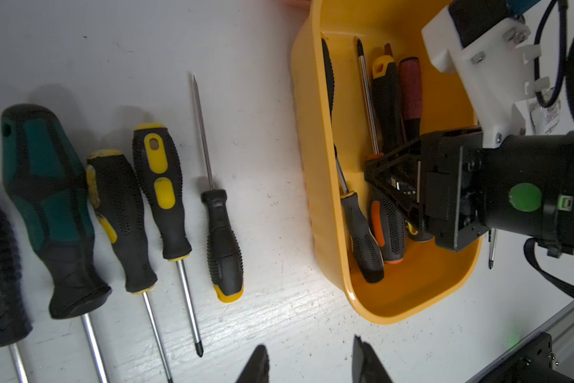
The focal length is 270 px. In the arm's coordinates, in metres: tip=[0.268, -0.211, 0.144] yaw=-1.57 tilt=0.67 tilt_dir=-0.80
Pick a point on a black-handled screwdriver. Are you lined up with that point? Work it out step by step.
Black-handled screwdriver: at (0, 275)
Going straight down, the gripper lands at: (236, 276)
Gap right in the picture ≈ -0.120 m
Gap up in the picture ≈ 0.015 m
Picture right, in the arm's axes = (cos(yaw), sin(yaw)) = (cos(-1.57), sin(-1.57)) = (0.001, -1.000)
Picture up, in the arm's axes = (-sin(yaw), cos(yaw)) = (1.000, 0.001)
Move = gap right × picture right + gap up × picture up = -0.120 × (0.001, -1.000) + 0.015 × (1.000, 0.001) = (0.015, 0.120) m
New position = tip + move = (0.268, -0.211) + (0.015, 0.120) = (0.283, -0.091) m
Distance to move = √(0.015² + 0.120²) = 0.121 m
Lined up (within 0.02 m)? 0.121 ≥ 0.02, so no
